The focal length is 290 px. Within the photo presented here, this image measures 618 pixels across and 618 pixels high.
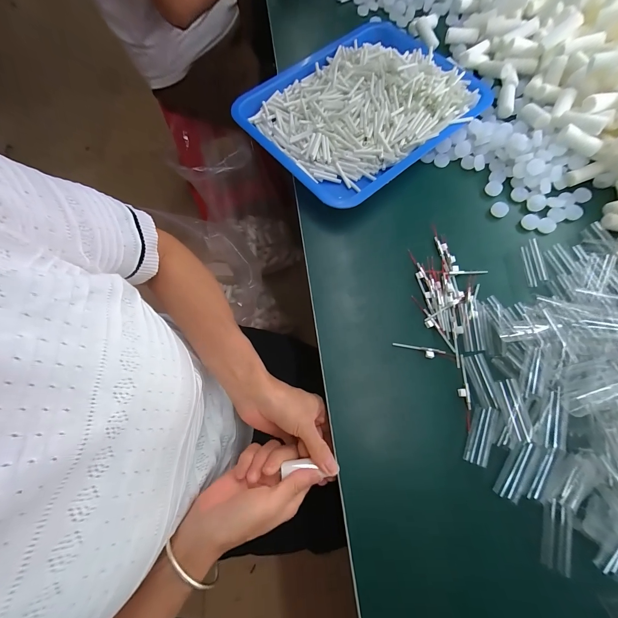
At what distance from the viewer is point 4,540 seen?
0.152 metres

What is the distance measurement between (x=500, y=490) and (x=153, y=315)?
1.229 feet

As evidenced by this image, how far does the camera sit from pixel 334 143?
414mm

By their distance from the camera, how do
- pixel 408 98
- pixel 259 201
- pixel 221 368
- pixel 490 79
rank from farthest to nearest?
pixel 259 201 → pixel 490 79 → pixel 408 98 → pixel 221 368

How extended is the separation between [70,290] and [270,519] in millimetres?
245

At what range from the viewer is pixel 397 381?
32.8cm

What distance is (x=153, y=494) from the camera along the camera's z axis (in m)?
0.220

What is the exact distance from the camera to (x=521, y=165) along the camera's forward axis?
399mm

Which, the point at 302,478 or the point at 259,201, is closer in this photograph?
the point at 302,478

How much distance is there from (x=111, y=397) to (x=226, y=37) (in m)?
0.859

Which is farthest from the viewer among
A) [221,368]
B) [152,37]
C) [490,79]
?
[152,37]

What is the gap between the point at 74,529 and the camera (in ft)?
0.578

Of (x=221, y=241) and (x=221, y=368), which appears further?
(x=221, y=241)

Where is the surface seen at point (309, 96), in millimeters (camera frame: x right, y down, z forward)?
(1, -337, 453)

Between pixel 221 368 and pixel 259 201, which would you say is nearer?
pixel 221 368

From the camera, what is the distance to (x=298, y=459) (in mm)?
306

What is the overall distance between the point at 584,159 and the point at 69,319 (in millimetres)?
619

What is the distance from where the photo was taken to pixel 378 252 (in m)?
0.373

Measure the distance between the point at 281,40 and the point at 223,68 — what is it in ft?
1.705

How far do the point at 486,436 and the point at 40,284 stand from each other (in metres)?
0.395

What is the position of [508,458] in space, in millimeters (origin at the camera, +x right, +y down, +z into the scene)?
(203, 151, 290)

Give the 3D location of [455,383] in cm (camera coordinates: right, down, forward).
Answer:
(16.4, 8.3, 32.0)

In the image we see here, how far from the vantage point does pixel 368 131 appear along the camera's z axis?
41.4cm
